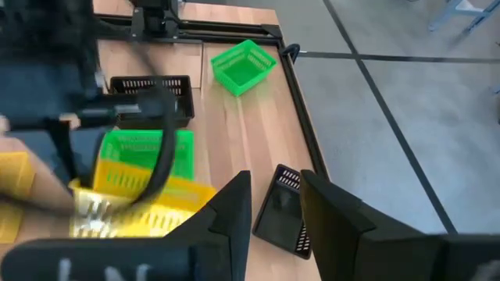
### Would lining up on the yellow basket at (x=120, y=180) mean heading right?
no

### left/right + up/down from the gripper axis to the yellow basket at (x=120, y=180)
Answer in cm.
13.2 to the left, then 6.3 down

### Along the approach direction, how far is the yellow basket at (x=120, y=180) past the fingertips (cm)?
11.1

